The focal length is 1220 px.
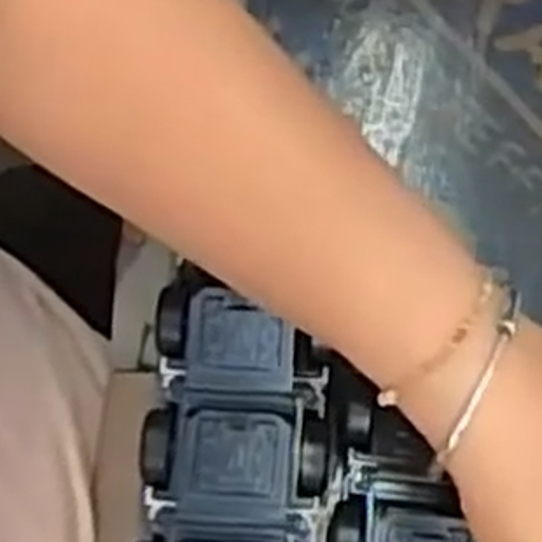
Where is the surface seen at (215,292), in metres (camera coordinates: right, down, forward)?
(-0.018, 0.007, 0.411)

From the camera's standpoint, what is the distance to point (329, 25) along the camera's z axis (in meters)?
0.500

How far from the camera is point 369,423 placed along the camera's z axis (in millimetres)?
420

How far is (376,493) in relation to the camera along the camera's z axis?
1.361ft

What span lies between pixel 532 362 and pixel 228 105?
0.110 metres

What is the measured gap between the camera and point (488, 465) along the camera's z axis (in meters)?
0.329

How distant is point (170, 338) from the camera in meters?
0.425

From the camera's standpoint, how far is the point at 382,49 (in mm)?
495

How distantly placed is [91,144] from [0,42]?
3.8 centimetres

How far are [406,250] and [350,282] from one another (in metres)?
0.018

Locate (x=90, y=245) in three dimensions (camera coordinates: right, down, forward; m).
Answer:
(-0.078, -0.012, 0.543)

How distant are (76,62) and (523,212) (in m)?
0.209

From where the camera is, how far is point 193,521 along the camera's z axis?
411mm

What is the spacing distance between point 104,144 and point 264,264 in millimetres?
58

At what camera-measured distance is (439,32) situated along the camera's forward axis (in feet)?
1.630

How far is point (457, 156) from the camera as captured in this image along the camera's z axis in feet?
1.591

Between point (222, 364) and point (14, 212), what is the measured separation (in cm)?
16.6

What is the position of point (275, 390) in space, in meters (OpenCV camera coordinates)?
(0.002, 0.040, 0.416)
